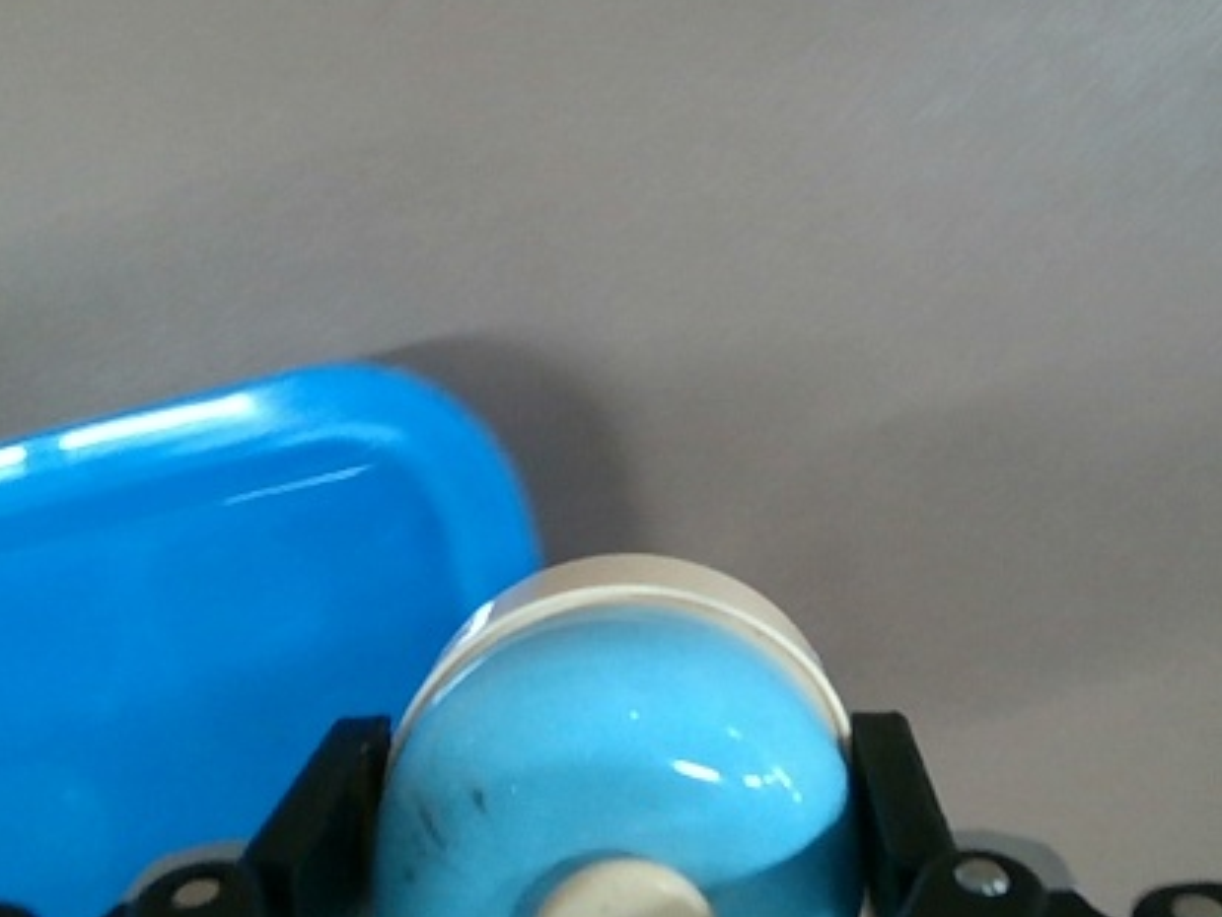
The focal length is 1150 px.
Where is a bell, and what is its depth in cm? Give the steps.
Location: (619, 823)
Opposite edges: (383, 801), (850, 801)
Size in the image = 850 − 383 = 467 px
Physical size ≈ 5.3 cm
Depth = focal length × physical size / size in the image = 1150 × 5.3 / 467 = 13.1 cm
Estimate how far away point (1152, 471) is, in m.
0.24
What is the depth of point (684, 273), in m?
0.24
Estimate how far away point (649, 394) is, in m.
0.24
